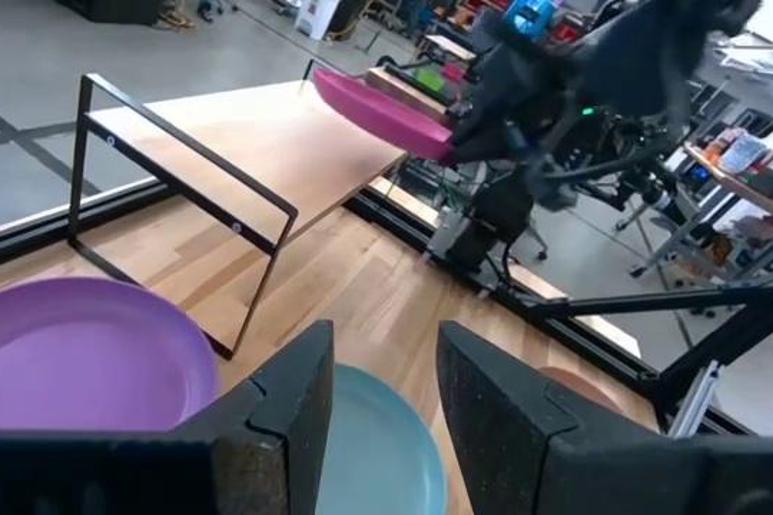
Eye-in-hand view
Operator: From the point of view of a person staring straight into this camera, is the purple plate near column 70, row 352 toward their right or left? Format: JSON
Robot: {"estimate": "right"}
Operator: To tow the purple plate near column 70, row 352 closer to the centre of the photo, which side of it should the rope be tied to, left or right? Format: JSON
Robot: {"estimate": "right"}
